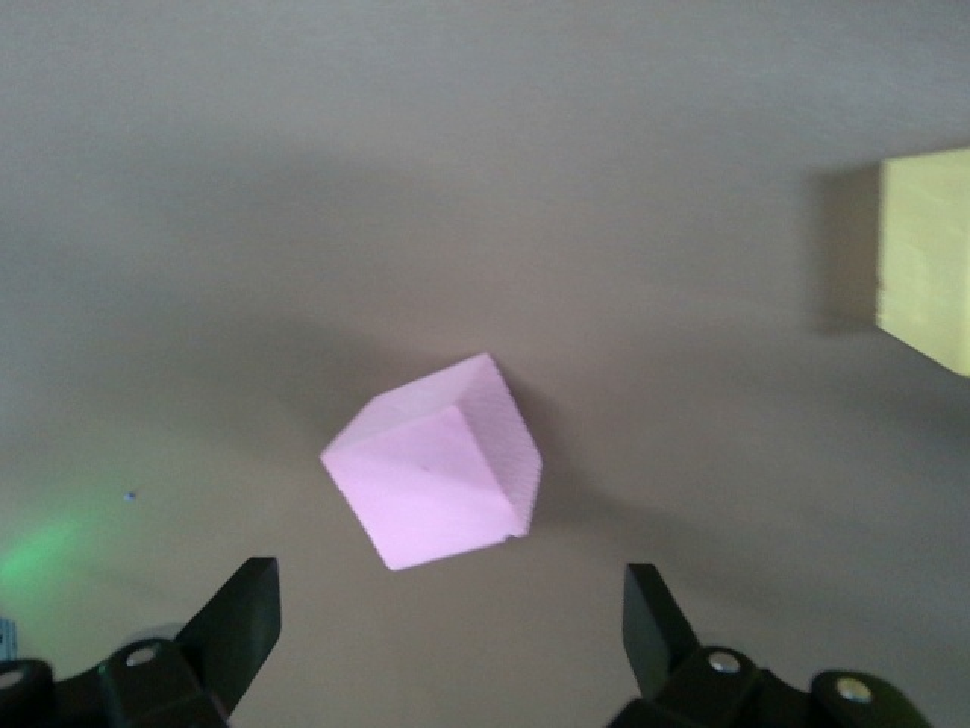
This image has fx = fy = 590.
(1) If the yellow block at (925, 216) is pushed straight away from the light pink block at (435, 466), which way does the yellow block at (925, 216) slide in the image, right or left?
Solution: Right.
(2) Would pulling the yellow block at (925, 216) to the right bring it closer to the centre of the photo?
Solution: No.
